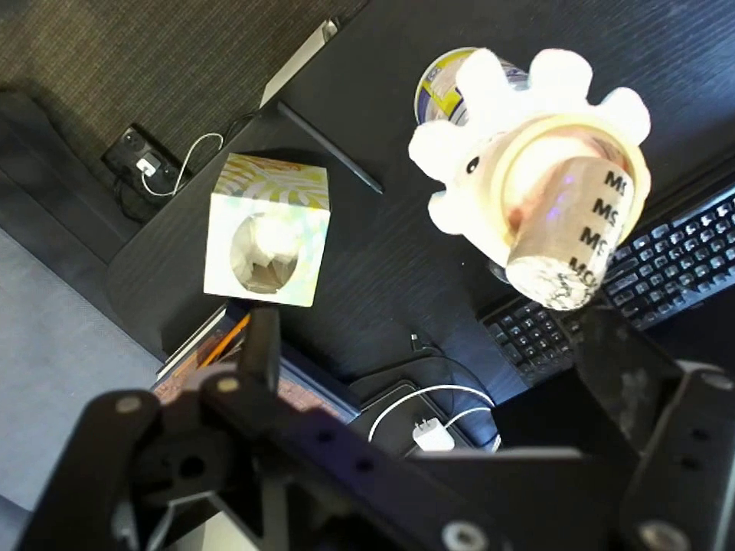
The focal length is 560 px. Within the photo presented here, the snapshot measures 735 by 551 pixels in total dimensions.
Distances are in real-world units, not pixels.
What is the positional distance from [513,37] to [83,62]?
3.394 feet

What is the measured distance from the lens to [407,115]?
2.056 feet

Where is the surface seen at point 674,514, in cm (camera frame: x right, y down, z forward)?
(4.0, 3.1, 7.6)

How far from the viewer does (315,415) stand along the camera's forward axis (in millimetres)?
97

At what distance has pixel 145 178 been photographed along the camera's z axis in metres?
1.30

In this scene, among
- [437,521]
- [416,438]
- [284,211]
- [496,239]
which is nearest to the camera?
[437,521]

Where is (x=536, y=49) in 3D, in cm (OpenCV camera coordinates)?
(17.7, -23.9, 60.8)

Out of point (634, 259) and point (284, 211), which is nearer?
point (284, 211)

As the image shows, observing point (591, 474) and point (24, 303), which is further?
point (24, 303)

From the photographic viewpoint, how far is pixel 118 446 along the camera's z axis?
0.304 ft

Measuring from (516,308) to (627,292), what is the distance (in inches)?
5.39

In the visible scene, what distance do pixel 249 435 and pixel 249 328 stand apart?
1.92 inches

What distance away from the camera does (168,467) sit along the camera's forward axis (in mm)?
109

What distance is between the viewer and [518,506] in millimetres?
87

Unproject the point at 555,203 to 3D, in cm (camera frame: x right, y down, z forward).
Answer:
(10.8, -4.2, 33.4)

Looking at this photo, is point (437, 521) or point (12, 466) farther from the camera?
point (12, 466)

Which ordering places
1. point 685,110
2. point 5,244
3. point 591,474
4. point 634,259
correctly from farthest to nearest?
point 5,244, point 634,259, point 685,110, point 591,474

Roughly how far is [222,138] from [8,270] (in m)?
0.56

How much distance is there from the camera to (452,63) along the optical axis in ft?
1.88

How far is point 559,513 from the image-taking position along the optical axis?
0.09m

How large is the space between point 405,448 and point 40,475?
0.92 meters

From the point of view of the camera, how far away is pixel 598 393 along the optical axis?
0.16 meters

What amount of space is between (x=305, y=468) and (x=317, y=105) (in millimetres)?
571
